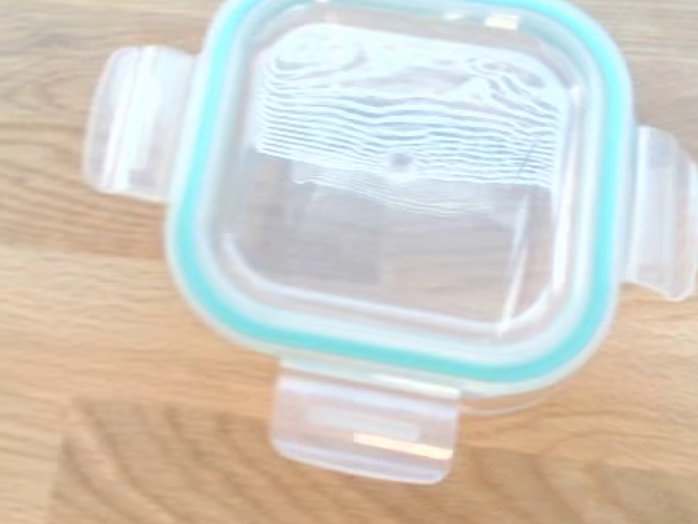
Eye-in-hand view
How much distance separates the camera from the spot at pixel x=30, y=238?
32.8 cm
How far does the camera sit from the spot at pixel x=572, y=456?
30.8 cm
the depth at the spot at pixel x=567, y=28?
29.5 cm
